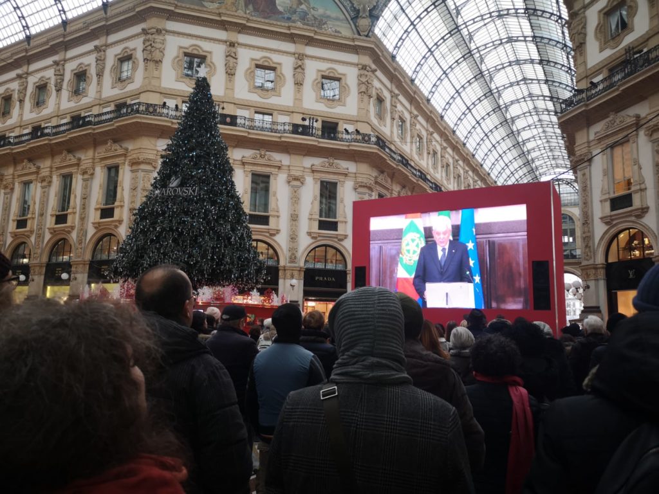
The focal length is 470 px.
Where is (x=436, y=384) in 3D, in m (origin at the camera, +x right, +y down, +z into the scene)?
(0.65, 0.83, 2.85)

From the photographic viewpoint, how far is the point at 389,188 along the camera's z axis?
28812 millimetres

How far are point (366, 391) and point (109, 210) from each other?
26.3 m

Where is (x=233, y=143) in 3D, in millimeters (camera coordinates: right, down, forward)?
(-5112, -5488, 25172)

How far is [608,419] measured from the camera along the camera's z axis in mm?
1510

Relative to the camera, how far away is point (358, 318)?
1.93 metres

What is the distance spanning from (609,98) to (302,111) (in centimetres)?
1483

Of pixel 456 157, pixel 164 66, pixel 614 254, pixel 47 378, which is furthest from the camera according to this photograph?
pixel 456 157

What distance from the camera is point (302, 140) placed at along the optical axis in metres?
25.5

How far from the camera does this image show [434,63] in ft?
113

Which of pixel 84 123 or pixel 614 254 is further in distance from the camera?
pixel 84 123

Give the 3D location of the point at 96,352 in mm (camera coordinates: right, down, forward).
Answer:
(-538, 245, 1095)

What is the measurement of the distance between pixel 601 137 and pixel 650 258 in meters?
5.67

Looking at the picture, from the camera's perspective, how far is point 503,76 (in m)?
41.2

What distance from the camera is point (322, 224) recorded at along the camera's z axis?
25.7 m

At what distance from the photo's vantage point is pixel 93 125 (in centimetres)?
2559

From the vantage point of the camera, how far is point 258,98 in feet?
85.6

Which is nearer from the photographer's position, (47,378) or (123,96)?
(47,378)

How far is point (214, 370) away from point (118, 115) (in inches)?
1026

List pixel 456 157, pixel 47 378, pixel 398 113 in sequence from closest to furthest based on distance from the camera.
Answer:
pixel 47 378 < pixel 398 113 < pixel 456 157

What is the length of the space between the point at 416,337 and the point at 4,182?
3358cm

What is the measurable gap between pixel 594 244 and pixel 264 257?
50.2ft

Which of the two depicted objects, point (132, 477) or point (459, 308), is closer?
point (132, 477)
